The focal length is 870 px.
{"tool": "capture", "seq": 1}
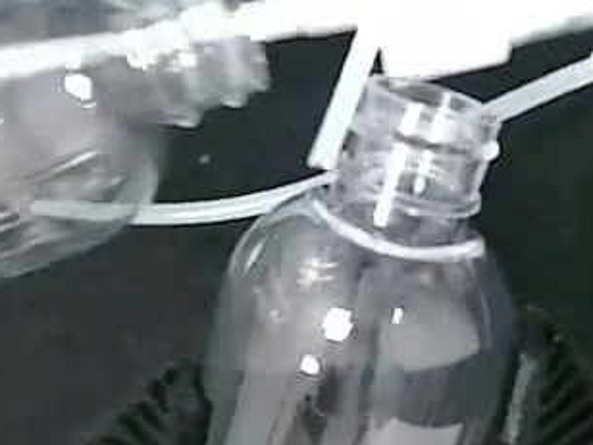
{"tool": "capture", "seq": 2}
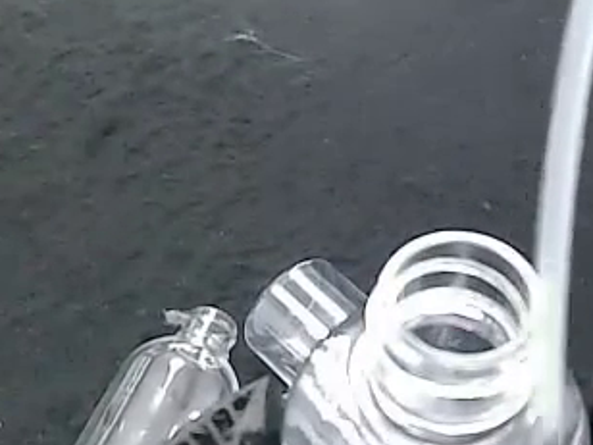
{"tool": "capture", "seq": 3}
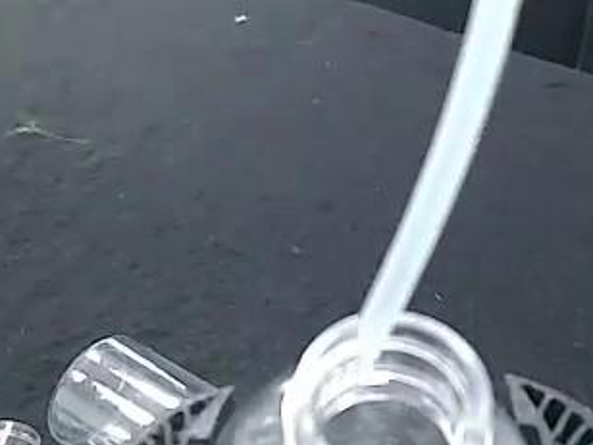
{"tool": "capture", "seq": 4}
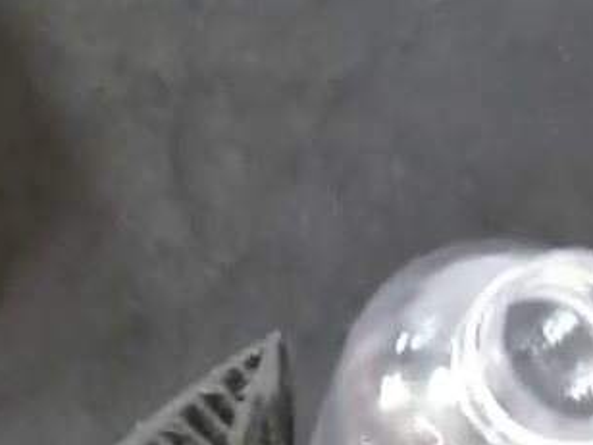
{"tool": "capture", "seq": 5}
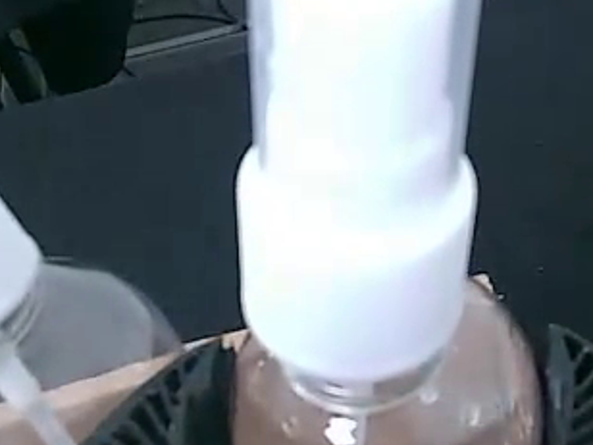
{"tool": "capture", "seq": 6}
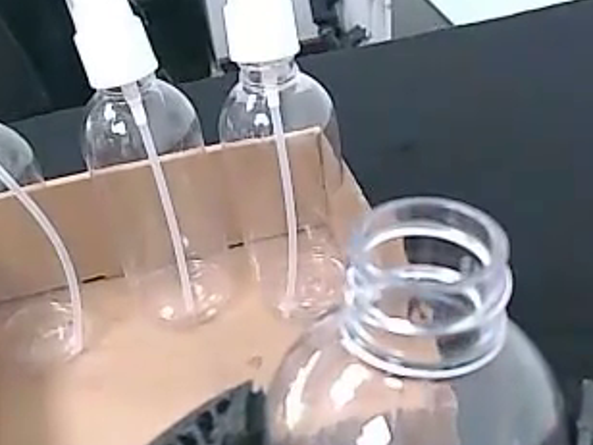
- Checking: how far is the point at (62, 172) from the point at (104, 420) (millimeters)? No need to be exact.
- About 159 millimeters
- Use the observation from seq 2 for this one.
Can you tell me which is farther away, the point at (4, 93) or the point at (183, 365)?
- The point at (4, 93)
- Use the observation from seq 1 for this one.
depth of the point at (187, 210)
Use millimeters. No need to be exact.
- About 150 millimeters
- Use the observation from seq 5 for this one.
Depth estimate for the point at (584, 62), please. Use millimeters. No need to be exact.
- About 276 millimeters
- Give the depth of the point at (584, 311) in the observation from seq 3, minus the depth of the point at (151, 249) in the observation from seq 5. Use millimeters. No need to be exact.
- 70 millimeters
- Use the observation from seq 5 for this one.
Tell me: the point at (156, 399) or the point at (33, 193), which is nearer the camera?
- The point at (156, 399)
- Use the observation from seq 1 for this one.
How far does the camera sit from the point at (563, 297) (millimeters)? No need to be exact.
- About 146 millimeters
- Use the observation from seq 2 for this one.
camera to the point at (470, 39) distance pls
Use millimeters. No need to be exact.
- About 430 millimeters
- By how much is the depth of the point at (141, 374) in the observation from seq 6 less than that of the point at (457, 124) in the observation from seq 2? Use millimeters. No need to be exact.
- 78 millimeters
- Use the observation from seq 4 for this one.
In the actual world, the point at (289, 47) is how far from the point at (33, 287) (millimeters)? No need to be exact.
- About 83 millimeters
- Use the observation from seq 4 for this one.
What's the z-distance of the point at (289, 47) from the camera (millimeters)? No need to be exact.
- About 219 millimeters
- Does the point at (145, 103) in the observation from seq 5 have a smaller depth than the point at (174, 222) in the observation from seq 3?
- Yes
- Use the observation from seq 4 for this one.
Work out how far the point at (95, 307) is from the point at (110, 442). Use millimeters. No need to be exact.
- About 29 millimeters
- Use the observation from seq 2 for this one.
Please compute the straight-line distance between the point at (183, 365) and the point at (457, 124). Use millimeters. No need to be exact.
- About 180 millimeters
